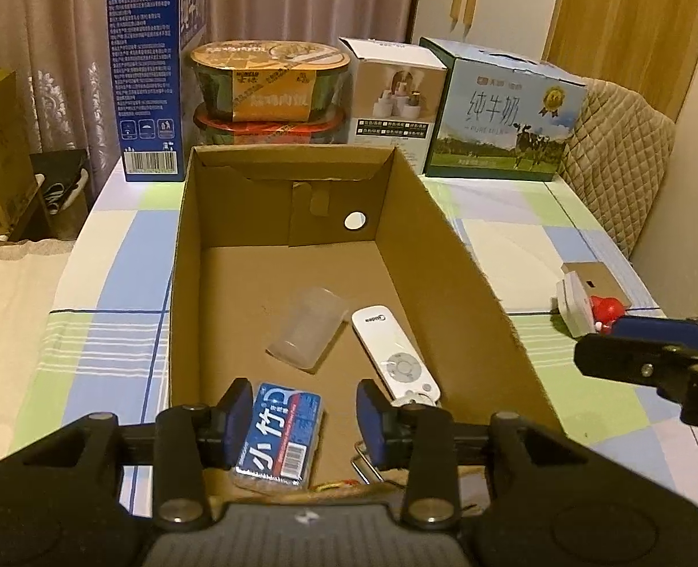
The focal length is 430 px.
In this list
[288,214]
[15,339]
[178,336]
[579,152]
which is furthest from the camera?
[579,152]

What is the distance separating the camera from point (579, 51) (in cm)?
68.7

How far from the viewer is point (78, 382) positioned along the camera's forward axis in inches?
12.57

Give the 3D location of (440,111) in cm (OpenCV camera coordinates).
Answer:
(13.8, -25.1, 58.5)

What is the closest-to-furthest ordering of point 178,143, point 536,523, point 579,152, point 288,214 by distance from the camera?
point 536,523
point 288,214
point 178,143
point 579,152

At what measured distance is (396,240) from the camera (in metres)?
0.46

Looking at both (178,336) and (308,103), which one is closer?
(178,336)

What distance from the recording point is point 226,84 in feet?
1.52

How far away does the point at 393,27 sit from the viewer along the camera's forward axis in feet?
4.46

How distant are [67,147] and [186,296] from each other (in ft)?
5.18

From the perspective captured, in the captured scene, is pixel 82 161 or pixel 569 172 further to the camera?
pixel 82 161

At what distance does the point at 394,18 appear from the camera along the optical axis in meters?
1.33

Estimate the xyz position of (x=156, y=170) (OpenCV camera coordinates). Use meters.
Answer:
(-0.263, -0.157, 0.534)

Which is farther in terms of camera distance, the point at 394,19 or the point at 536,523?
the point at 394,19

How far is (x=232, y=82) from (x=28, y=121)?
144.3 cm

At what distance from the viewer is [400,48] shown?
1.857 feet

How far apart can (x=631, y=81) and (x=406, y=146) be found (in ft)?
2.09

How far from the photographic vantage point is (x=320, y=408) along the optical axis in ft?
1.03

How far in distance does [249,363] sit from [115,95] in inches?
14.96

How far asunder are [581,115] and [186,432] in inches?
36.11

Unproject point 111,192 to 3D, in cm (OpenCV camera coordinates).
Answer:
(-32.6, -12.7, 51.9)

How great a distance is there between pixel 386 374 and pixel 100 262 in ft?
1.10

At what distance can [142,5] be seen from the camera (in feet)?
1.23
